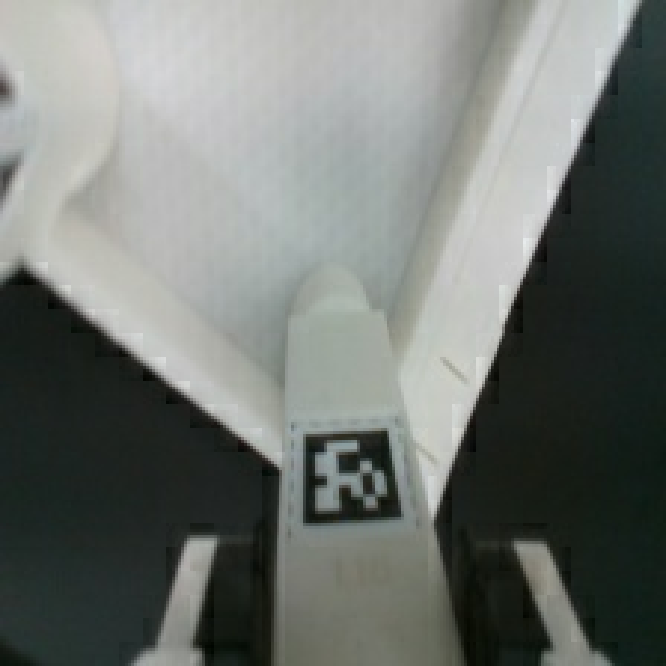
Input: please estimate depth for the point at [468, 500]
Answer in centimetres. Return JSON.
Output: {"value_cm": 20.8}
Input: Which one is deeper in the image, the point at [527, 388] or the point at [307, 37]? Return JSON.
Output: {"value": "point at [527, 388]"}
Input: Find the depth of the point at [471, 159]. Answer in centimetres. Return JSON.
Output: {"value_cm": 16.1}
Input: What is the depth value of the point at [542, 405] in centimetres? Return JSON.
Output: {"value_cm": 20.4}
